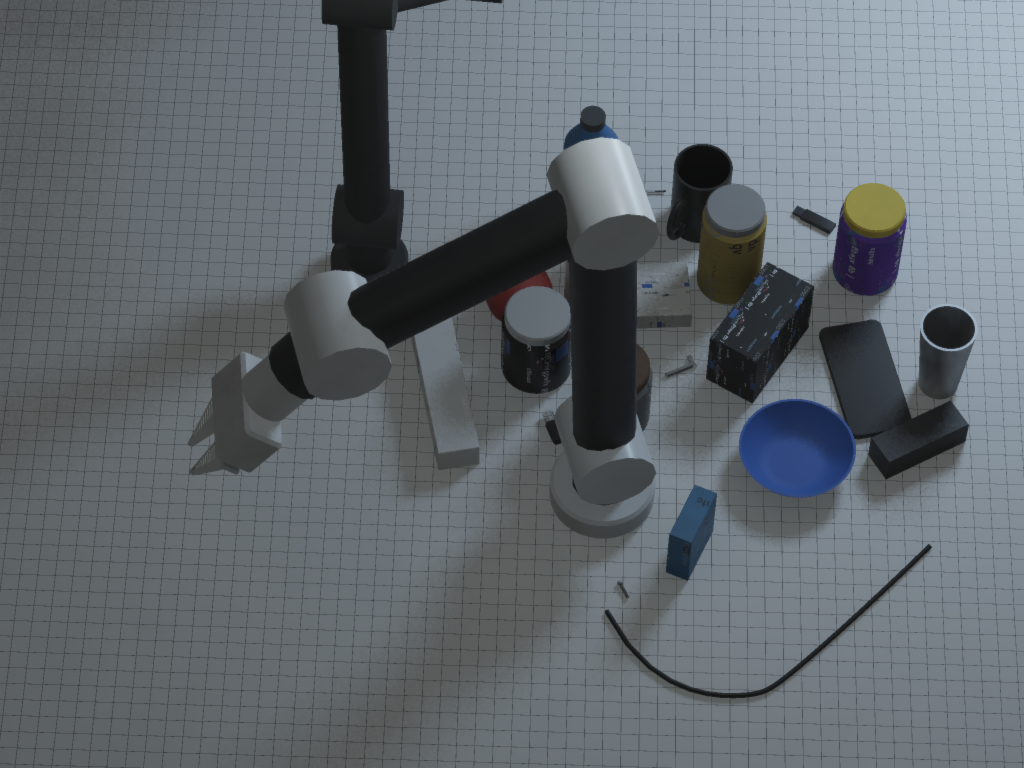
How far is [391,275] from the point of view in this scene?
3.732 meters

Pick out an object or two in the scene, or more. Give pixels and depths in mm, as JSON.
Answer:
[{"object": "cup", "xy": [944, 348], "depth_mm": 4166}]

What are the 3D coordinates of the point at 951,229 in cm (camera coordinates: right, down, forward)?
(53.2, -18.7, 440.3)

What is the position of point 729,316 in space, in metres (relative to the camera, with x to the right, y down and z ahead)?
(0.252, -0.078, 4.222)

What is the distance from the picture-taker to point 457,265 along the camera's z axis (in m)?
3.704

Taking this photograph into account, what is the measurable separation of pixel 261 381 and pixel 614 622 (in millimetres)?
549

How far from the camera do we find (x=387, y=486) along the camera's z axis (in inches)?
164.96

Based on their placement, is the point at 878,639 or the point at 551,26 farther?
the point at 551,26

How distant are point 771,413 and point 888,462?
0.494 ft

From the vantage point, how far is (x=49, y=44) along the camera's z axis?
454.7 cm

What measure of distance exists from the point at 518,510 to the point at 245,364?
46.9 cm

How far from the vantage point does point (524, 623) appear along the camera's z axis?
13.422ft

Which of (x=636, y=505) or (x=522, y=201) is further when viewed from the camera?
(x=522, y=201)

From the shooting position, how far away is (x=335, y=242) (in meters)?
4.256

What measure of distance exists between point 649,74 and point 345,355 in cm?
96.1

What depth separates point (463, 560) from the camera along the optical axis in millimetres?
4136

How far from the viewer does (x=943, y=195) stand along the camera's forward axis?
443.1 centimetres

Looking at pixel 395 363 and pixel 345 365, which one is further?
pixel 395 363
